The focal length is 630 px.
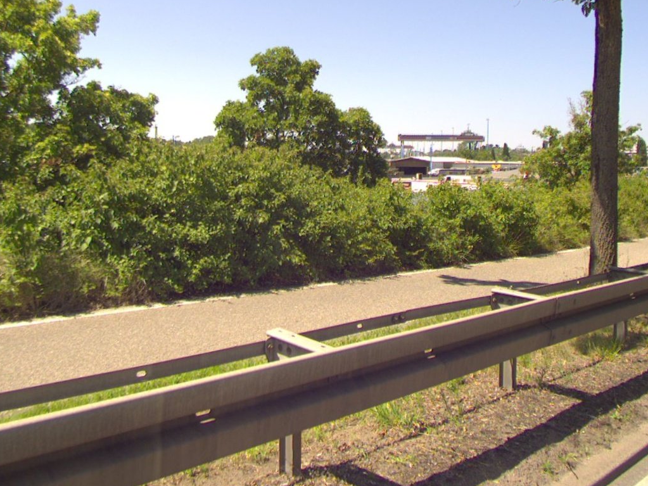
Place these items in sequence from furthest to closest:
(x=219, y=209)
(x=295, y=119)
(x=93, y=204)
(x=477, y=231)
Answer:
(x=295, y=119) → (x=477, y=231) → (x=219, y=209) → (x=93, y=204)

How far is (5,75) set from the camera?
770cm

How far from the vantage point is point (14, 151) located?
23.8 feet

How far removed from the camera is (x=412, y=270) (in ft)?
30.2

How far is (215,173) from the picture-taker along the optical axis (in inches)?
313

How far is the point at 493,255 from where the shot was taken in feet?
36.9

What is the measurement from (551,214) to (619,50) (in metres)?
6.73

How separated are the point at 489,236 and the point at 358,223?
11.5ft

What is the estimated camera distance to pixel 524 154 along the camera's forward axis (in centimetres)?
2535

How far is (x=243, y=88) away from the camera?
17.0m

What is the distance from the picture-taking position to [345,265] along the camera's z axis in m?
8.57

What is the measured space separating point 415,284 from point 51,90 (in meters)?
6.27

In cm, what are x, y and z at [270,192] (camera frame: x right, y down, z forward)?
(-70, -64, 823)

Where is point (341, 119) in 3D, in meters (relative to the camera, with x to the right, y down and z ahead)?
(0.48, -3.32, 17.46)

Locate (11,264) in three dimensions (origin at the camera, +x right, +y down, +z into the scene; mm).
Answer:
(-2845, 195, 5577)

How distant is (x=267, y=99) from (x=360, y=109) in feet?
8.62

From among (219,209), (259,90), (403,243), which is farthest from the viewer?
(259,90)

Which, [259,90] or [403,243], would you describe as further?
[259,90]

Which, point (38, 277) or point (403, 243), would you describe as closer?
point (38, 277)

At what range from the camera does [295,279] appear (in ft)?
25.7

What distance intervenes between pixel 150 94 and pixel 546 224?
27.8 feet

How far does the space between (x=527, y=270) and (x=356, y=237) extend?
9.79 ft

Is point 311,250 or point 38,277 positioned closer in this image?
point 38,277
